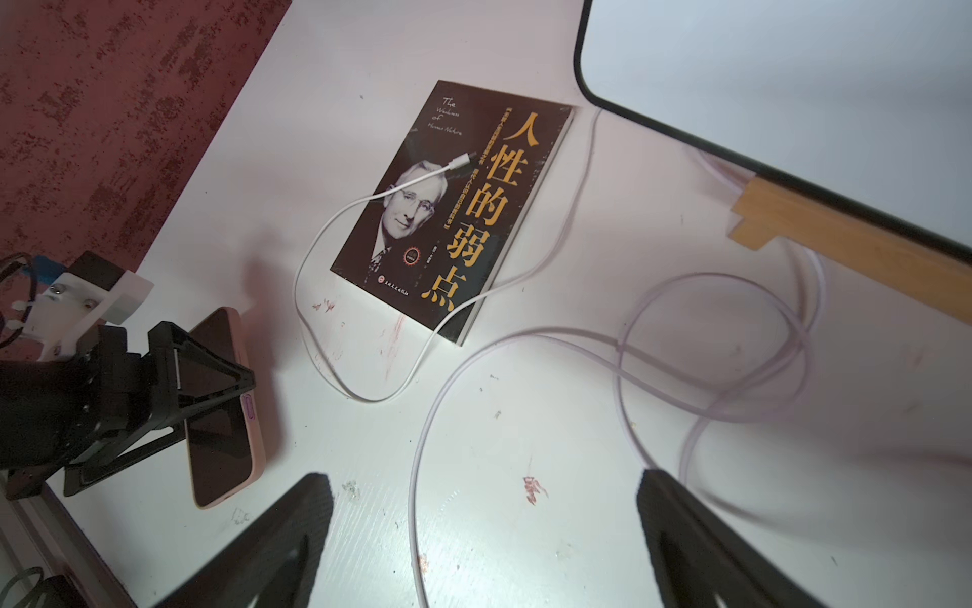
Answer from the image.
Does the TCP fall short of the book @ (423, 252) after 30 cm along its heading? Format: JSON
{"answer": false}
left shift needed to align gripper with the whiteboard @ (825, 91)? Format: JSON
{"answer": false}
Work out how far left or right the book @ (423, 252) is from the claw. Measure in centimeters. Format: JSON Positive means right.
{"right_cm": -5.0}
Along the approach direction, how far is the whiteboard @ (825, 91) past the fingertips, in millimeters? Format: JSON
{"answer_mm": 119}
